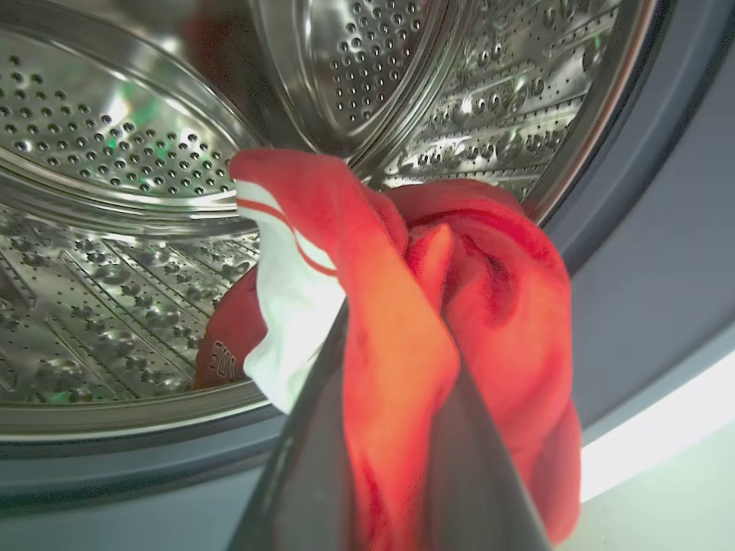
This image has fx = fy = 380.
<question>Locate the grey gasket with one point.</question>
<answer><675, 191></answer>
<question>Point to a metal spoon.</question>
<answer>I can't answer that: there isn't a metal spoon in the photo.</answer>
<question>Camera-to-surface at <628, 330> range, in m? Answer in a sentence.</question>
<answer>Measured from the camera, the surface at <628, 330> is 0.142 m away.</answer>
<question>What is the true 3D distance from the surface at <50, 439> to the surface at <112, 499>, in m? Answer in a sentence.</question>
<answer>From the surface at <50, 439> to the surface at <112, 499> it is 0.038 m.</answer>
